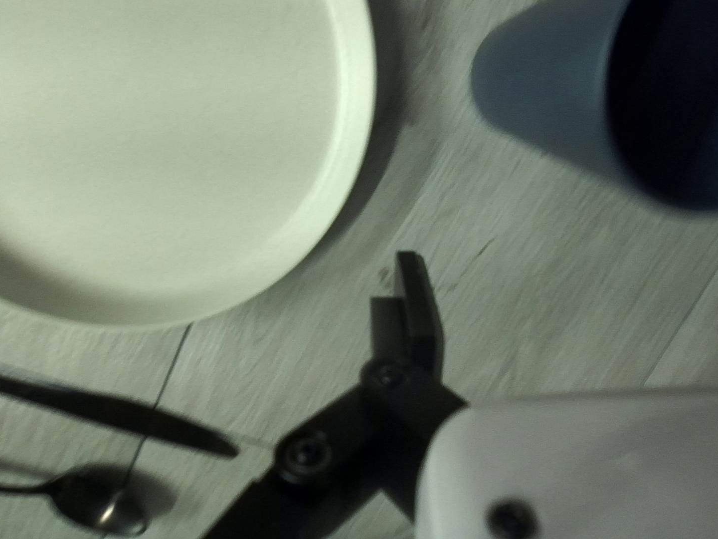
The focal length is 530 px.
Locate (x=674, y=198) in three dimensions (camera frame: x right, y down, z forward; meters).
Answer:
(0.116, -0.026, 0.197)

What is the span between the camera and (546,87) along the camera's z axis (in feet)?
0.665

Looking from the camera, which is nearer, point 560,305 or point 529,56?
point 529,56

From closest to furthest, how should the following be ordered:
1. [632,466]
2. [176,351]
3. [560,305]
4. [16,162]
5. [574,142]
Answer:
[632,466], [574,142], [16,162], [176,351], [560,305]

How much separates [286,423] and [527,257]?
187 millimetres

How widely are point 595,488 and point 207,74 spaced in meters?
0.262

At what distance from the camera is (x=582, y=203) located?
0.331m

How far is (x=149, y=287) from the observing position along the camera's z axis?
0.980 ft

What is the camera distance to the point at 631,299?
360 mm

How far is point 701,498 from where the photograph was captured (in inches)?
2.67

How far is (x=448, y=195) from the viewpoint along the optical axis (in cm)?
31.6

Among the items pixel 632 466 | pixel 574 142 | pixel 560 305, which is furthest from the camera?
pixel 560 305

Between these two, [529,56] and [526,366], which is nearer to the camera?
[529,56]

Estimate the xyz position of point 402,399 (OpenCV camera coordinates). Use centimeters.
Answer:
(0.8, 2.5, 10.2)

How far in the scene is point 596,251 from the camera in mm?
344

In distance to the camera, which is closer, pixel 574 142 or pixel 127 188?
pixel 574 142

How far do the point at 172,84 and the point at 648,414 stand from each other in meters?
0.262

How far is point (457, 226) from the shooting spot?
0.323 metres

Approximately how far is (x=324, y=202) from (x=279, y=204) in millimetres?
26

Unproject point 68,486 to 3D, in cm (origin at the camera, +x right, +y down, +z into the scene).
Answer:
(-17.5, 13.1, 32.5)

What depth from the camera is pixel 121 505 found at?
0.327m

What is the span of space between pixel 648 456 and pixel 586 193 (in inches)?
11.19

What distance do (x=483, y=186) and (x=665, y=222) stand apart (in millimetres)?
128
